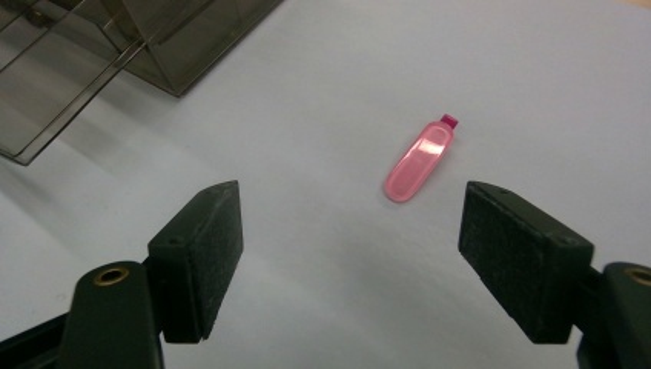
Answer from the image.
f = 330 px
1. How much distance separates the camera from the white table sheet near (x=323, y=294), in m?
about 0.141 m
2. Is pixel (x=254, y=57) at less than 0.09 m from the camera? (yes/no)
no
